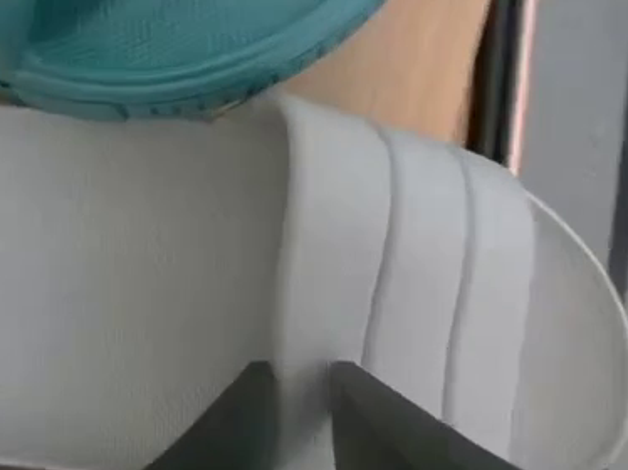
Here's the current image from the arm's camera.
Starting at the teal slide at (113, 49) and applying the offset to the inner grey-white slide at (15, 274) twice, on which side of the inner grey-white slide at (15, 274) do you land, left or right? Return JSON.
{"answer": "left"}
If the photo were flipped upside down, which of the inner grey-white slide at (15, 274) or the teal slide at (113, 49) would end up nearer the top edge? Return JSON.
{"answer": "the inner grey-white slide"}
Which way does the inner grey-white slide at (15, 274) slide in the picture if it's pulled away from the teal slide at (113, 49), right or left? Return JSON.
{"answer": "left"}
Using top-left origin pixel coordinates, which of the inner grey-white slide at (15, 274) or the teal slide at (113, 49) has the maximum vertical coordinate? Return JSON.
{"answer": "the inner grey-white slide"}
